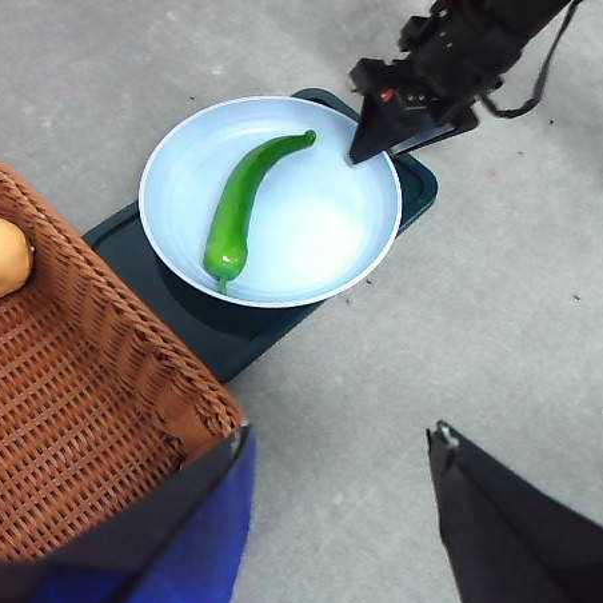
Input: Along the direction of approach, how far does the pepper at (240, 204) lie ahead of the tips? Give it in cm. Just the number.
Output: 34.3
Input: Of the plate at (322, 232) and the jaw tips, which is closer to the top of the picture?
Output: the plate at (322, 232)
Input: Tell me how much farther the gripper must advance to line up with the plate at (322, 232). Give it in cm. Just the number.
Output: 36.9
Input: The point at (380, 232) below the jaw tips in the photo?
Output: no
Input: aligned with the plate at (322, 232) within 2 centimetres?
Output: no
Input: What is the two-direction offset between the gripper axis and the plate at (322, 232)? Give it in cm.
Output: left by 1.8, then down by 3.3
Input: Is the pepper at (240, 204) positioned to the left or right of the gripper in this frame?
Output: left
